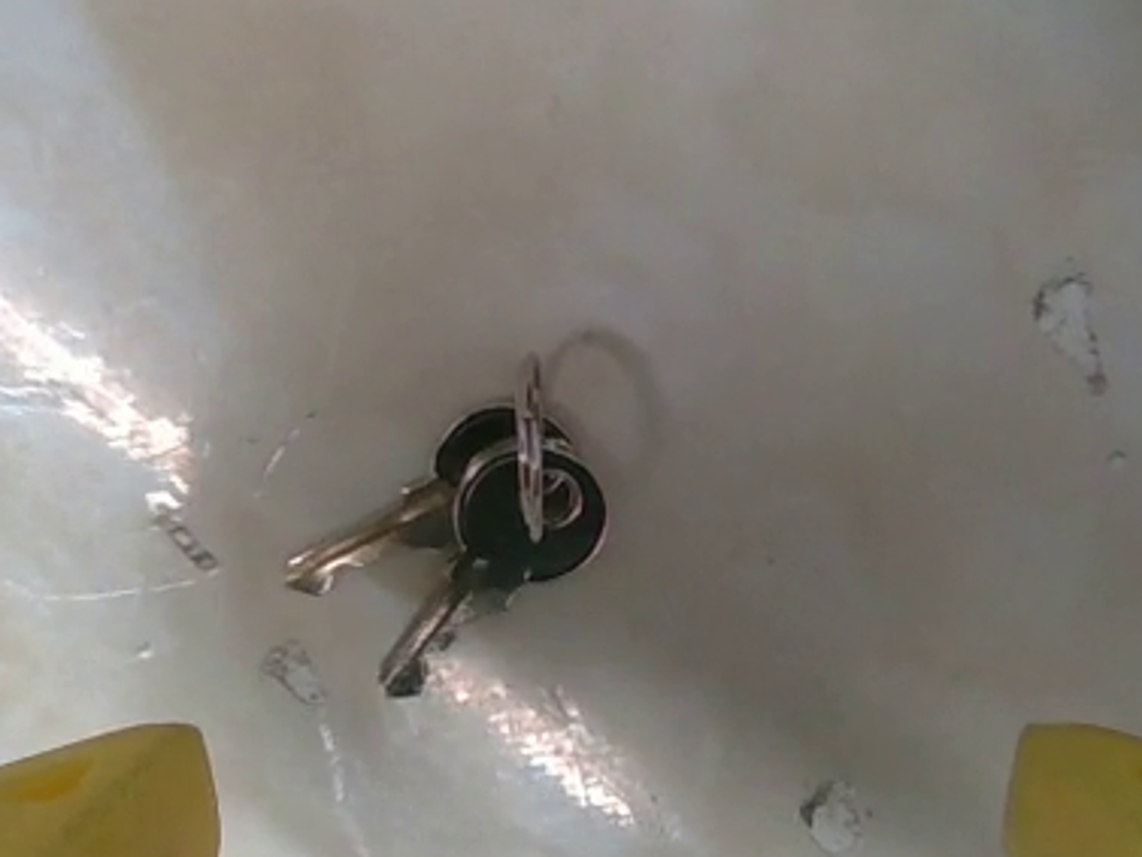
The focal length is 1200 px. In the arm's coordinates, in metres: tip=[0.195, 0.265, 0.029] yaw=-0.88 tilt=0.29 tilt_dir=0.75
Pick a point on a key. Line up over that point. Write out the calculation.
Key: at (495, 561)
Spot straight below the gripper: (615, 659)
Offset right in the image ≈ -0.011 m
Offset up in the image ≈ 0.010 m
Image right, in the arm's axes = (cos(yaw), sin(yaw)) = (cos(-0.88), sin(-0.88)) = (0.637, -0.771)
Image up, in the arm's axes = (-sin(yaw), cos(yaw)) = (0.771, 0.637)
Move = offset right * image right + offset up * image up = -0.011 * (0.637, -0.771) + 0.010 * (0.771, 0.637) = (0.001, 0.015) m
New position = tip + move = (0.195, 0.265) + (0.001, 0.015) = (0.196, 0.280) m
Distance to move = sqrt(0.001^2 + 0.015^2) = 0.015 m
Lined up before the move (within 0.02 m)? 0.015 < 0.02, so yes
